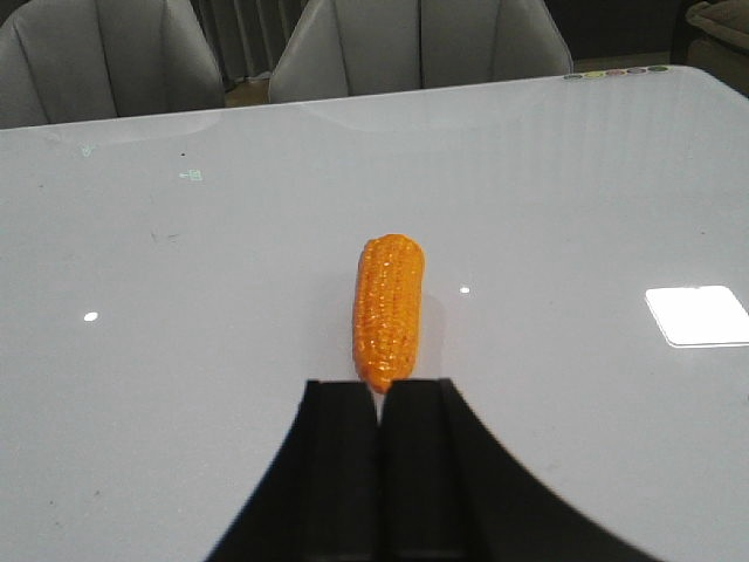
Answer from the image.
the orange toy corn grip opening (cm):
4
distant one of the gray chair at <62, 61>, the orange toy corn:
gray chair
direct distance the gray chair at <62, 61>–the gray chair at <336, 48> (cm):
56
